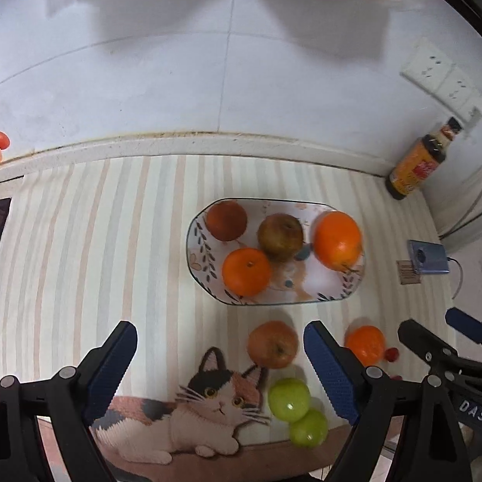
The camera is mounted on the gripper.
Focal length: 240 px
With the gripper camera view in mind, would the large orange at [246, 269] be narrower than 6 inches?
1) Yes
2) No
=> 1
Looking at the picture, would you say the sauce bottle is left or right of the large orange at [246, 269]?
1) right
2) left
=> 1
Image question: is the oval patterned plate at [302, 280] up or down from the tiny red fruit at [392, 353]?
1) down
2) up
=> 2
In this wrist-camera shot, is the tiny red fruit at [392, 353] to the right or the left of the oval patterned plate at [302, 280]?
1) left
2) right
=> 2
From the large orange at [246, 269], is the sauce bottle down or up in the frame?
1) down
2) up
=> 2
